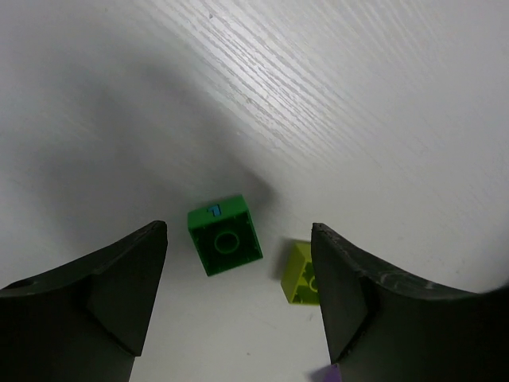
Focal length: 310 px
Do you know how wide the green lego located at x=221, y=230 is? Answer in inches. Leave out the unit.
1.2

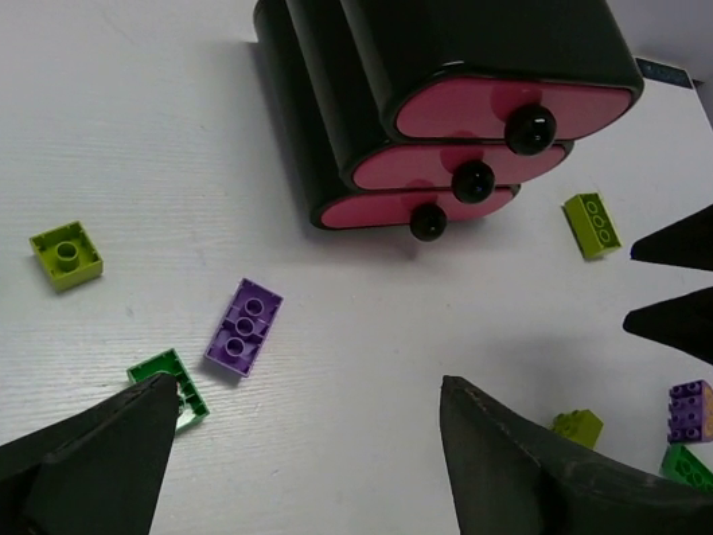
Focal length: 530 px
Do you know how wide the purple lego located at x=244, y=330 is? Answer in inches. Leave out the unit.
1.2

